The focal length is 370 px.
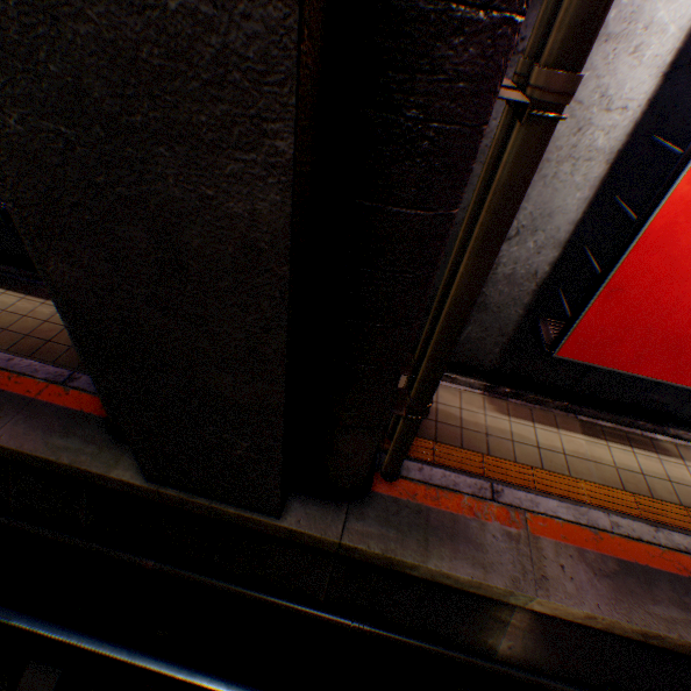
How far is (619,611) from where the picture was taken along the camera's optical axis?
3701 millimetres

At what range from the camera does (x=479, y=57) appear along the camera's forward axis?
1.53m

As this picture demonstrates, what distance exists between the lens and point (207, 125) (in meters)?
1.50

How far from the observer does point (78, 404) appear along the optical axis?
456 cm

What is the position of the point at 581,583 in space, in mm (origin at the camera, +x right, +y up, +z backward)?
(2411, -2438, -3842)

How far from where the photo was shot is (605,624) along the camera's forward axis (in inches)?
148

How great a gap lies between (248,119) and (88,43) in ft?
2.12

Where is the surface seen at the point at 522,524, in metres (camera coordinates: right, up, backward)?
(2.00, -2.01, -4.22)

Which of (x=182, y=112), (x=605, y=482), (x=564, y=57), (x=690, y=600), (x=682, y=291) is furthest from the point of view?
(x=605, y=482)

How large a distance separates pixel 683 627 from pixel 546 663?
141 centimetres

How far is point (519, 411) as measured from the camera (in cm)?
544

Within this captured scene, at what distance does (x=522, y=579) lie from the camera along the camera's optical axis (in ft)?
12.4

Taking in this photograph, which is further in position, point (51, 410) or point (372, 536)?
point (51, 410)

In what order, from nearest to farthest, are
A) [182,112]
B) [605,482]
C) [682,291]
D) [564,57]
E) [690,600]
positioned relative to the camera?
[182,112] < [564,57] < [682,291] < [690,600] < [605,482]

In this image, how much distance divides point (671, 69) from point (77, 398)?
688cm

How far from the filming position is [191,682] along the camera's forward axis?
3.54 m

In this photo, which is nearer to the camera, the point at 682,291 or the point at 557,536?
the point at 682,291

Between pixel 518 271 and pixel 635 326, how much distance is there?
1.30 meters

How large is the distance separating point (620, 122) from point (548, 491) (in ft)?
13.0

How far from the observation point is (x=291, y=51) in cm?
129

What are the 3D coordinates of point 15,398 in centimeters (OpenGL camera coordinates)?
(-402, -64, -451)

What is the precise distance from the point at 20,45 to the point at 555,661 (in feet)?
21.2

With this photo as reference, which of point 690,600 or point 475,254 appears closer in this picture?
point 475,254
